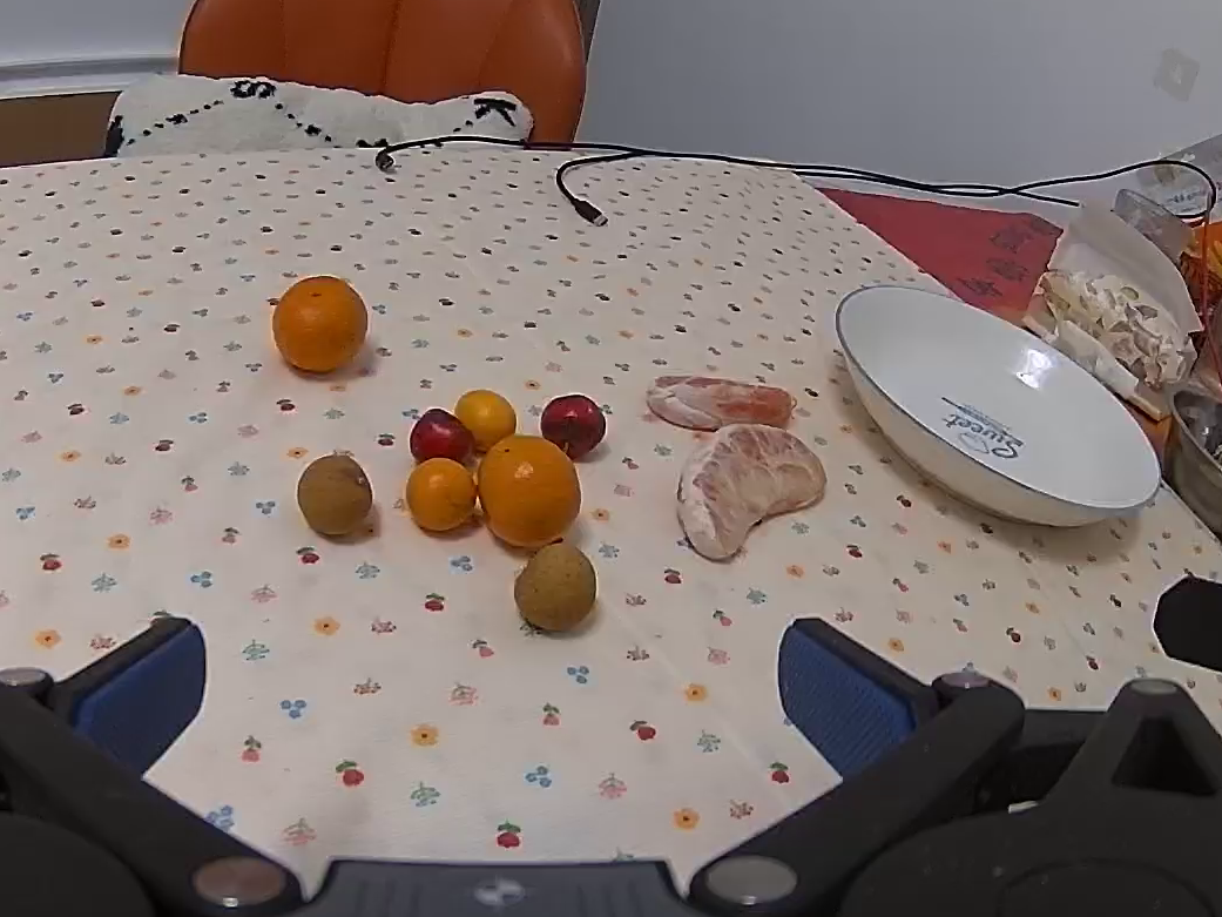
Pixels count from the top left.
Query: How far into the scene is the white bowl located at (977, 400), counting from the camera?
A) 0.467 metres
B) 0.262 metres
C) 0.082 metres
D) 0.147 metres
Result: A
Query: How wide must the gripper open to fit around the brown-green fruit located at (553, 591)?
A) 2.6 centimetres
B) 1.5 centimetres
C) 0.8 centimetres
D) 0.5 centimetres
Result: A
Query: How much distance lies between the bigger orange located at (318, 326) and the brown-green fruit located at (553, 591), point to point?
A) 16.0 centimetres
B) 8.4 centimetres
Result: A
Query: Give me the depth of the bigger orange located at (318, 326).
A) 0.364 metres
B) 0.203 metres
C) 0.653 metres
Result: A
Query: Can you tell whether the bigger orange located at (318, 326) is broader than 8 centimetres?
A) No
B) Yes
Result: A
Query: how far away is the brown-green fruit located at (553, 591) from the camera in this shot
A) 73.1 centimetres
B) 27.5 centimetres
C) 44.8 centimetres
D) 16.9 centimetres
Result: B
